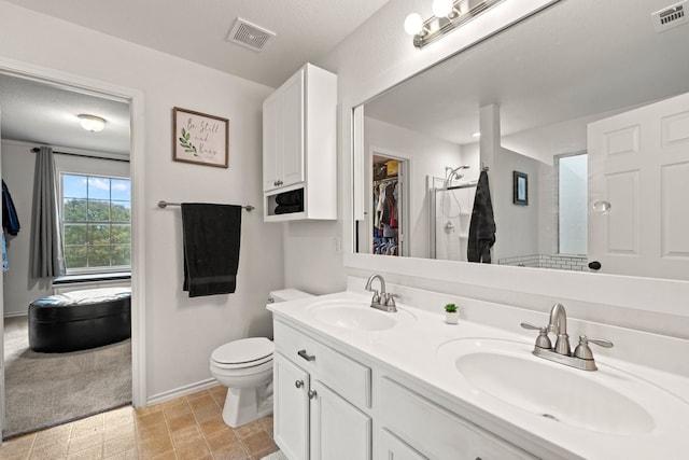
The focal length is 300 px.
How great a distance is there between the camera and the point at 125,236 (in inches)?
191

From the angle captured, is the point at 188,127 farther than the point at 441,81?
Yes

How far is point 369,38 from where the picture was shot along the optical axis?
179 centimetres

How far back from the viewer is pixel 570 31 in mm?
1017

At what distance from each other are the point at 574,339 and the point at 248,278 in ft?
7.14

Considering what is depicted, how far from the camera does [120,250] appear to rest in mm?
4809

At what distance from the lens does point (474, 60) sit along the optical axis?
130 cm

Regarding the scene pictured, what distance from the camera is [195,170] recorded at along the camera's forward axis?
225 centimetres

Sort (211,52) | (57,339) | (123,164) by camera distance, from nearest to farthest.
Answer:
(211,52) → (57,339) → (123,164)

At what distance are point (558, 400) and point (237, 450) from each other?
159 cm

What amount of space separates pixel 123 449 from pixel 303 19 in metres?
2.65

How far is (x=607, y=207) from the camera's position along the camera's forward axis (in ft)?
3.06

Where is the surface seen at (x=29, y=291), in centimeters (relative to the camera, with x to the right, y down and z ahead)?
(-433, 84, 412)

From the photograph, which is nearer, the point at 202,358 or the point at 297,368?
the point at 297,368

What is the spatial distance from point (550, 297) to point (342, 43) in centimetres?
189

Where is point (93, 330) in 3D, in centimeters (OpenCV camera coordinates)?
(-246, 98, 293)

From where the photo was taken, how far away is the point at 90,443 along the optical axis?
169 centimetres

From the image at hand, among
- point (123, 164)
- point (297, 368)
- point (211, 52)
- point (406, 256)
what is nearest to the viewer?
point (297, 368)

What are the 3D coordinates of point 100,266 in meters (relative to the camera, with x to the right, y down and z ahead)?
(-3.81, 0.57, 4.68)

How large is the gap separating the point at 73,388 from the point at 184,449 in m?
1.30

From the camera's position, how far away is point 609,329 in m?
0.91

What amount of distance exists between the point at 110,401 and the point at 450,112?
2828 millimetres
